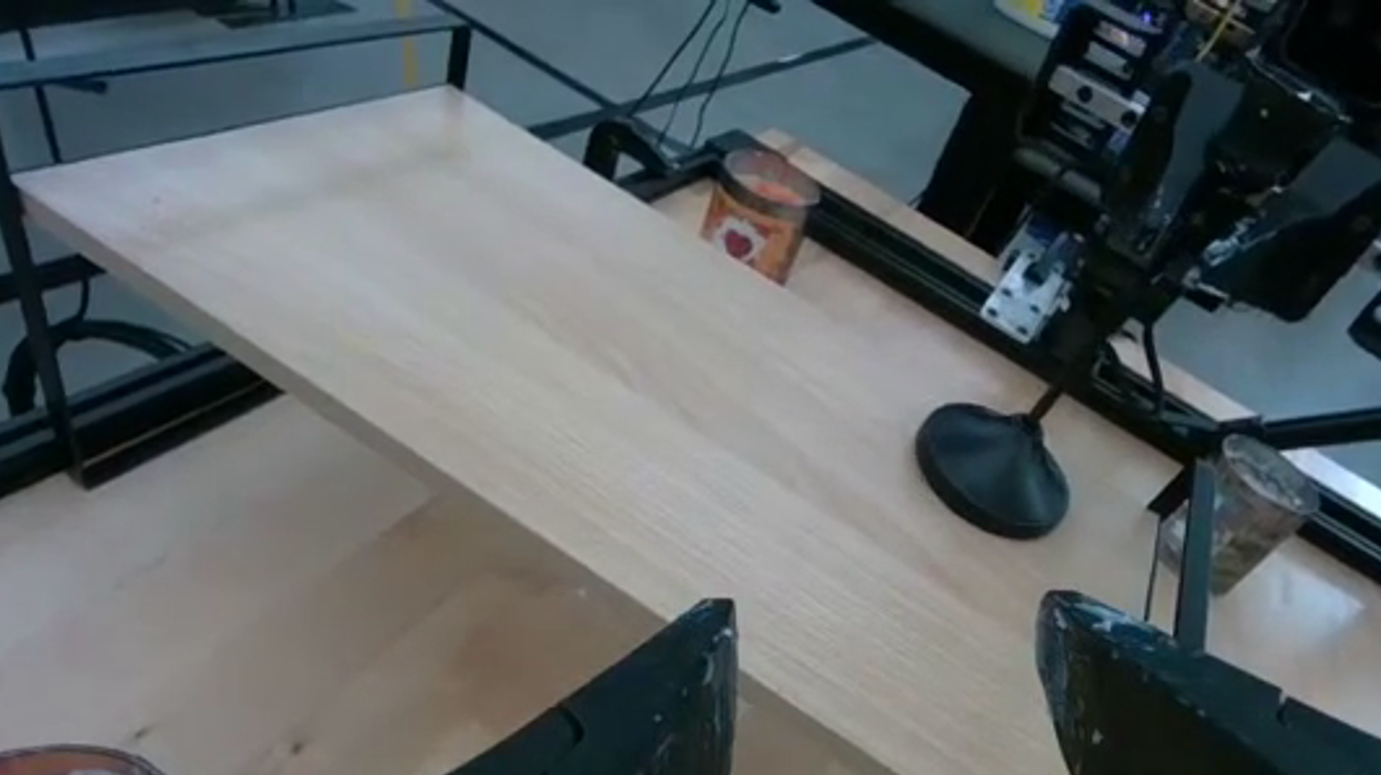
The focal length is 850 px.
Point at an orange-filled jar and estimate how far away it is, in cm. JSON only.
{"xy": [765, 193], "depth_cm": 59.8}
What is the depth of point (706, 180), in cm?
76.6
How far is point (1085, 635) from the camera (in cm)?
9.1
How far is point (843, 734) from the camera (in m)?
0.235
